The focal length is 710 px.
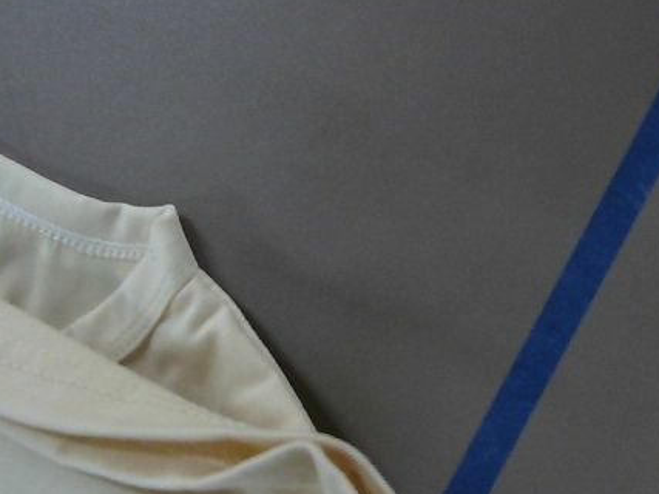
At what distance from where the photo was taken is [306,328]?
20.2 cm

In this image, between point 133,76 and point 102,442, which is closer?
point 102,442

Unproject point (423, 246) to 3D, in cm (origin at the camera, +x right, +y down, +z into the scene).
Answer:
(2.6, 0.0, 20.0)

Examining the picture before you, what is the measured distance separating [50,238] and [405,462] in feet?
0.398

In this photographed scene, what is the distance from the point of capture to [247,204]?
205mm

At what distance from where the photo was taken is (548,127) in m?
0.197

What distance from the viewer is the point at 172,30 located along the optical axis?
8.26 inches

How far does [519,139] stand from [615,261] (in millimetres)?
41

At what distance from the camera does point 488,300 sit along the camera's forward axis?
0.647ft

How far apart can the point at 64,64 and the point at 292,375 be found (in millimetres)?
117

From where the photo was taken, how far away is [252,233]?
0.205m

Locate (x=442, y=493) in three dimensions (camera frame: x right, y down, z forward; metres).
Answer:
(0.030, 0.066, 0.197)

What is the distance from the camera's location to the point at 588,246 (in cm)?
19.5

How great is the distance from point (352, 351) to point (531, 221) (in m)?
0.060

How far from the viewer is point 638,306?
19.3 centimetres

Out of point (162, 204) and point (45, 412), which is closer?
point (45, 412)

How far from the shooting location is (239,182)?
0.675ft

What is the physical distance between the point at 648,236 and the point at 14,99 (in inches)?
7.36

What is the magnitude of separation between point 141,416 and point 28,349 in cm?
4.0

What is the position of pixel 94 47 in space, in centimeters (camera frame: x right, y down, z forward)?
(-7.1, -6.1, 21.2)
